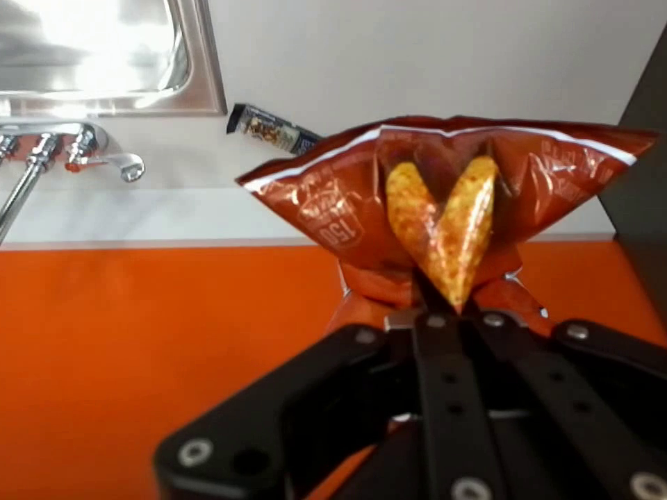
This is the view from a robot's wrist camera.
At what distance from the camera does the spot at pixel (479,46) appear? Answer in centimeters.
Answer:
roughly 61.0 centimeters
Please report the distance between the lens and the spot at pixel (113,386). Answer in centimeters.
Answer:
roughly 57.9 centimeters
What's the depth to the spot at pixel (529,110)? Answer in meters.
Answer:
roughly 0.680 meters
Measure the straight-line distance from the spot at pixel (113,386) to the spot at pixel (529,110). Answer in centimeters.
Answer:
roughly 62.2 centimeters
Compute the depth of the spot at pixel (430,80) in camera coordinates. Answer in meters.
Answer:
roughly 0.643 meters
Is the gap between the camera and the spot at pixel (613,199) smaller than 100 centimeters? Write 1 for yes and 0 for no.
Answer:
1
